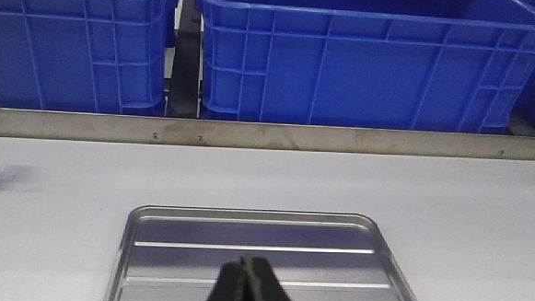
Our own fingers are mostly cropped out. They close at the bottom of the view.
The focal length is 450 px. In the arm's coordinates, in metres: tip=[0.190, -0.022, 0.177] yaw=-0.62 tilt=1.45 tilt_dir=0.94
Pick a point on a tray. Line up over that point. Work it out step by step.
Tray: at (314, 233)
Where the gripper would land: below the image
Error right in the image ~ 0.077 m
Error up in the image ~ 0.271 m
Image right, in the arm's axes = (cos(yaw), sin(yaw)) = (cos(-0.62), sin(-0.62)) = (0.814, -0.581)
Image up, in the arm's axes = (-sin(yaw), cos(yaw)) = (0.581, 0.814)
Move = error right * image right + error up * image up = 0.077 * (0.814, -0.581) + 0.271 * (0.581, 0.814) = (0.220, 0.176) m
Target = tip + move = (0.190, -0.022) + (0.220, 0.176) = (0.410, 0.154) m
Distance to move = sqrt(0.220**2 + 0.176**2) = 0.282 m
Lined up already (within 0.02 m)? 0.282 >= 0.02, so no
